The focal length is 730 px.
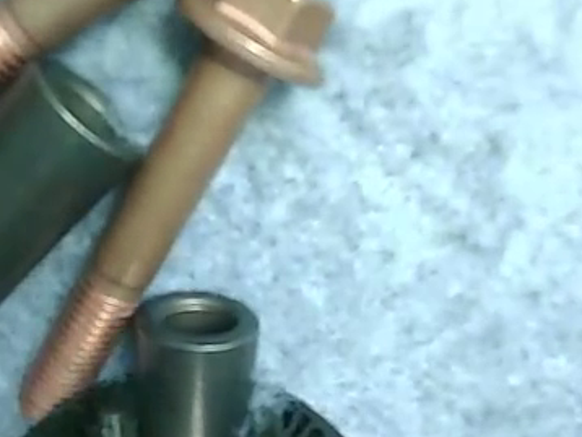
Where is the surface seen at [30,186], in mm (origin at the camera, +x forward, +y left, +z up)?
(89, 32, 4)

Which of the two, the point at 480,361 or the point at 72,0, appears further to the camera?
the point at 480,361

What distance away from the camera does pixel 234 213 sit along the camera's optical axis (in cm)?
10.7

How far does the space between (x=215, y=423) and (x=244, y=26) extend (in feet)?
0.177

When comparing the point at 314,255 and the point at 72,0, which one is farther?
the point at 314,255

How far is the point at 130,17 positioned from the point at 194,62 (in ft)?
0.041

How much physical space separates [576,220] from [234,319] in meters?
0.051

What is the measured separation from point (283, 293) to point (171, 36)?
41 millimetres

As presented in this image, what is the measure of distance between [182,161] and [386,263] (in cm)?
3.6

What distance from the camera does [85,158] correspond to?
8.8 centimetres

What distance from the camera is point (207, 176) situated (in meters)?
0.095

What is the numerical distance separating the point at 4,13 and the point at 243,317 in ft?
0.168

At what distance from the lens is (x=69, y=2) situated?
8.7 centimetres

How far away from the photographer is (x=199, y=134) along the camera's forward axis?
92 mm

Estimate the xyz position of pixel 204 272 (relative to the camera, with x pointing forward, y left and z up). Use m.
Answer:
(0.110, 0.013, -0.008)

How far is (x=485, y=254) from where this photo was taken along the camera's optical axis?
11.1cm

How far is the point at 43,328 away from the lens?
0.365 ft

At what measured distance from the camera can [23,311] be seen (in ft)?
0.361

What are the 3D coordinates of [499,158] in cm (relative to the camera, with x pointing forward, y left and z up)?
(10.6, -2.9, 0.8)

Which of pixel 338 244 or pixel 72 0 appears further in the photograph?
pixel 338 244

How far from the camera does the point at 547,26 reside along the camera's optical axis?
10.1 cm
